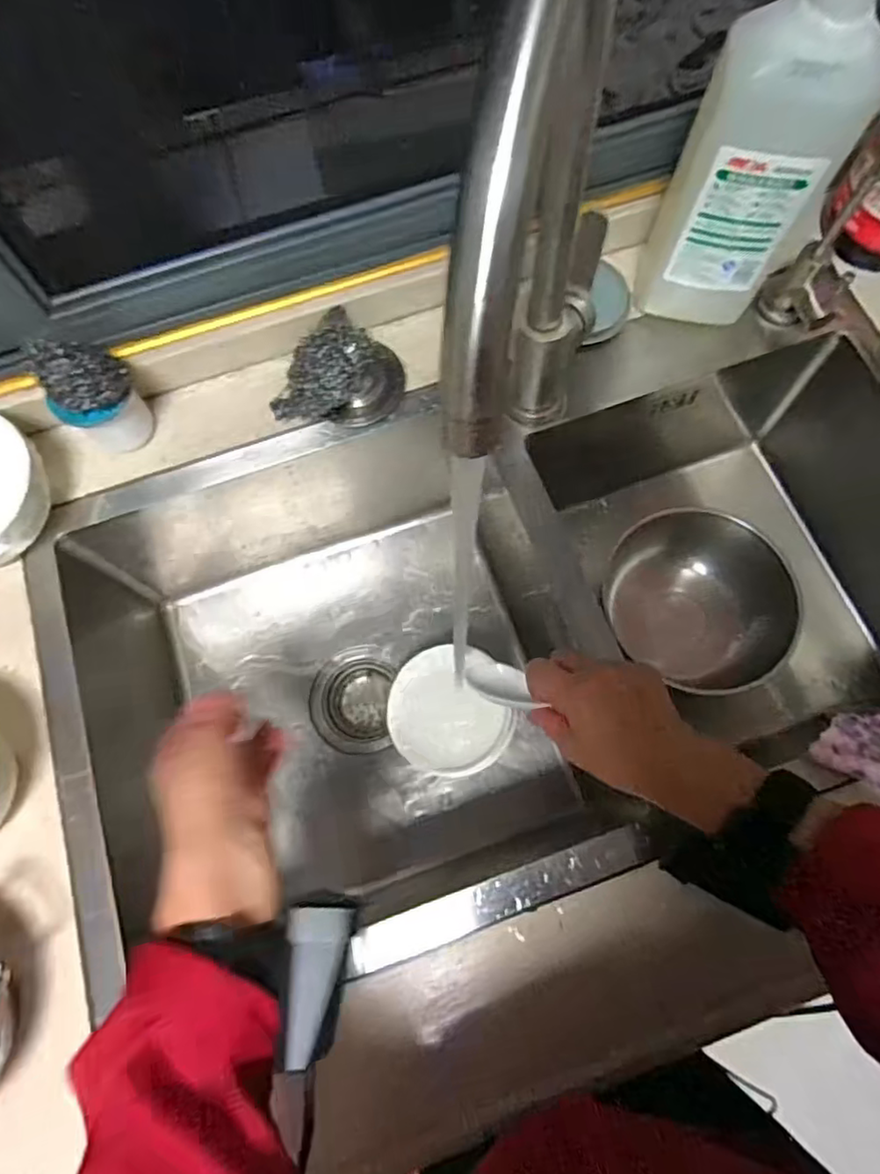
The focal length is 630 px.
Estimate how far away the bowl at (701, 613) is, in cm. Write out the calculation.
Edges: (602, 603), (800, 603)
Real size ≈ 19.9 cm
Apparent size = 800 - 602 = 198 px
Depth = focal length * real size / apparent size = 630 * 19.9 / 198 = 63.3 cm
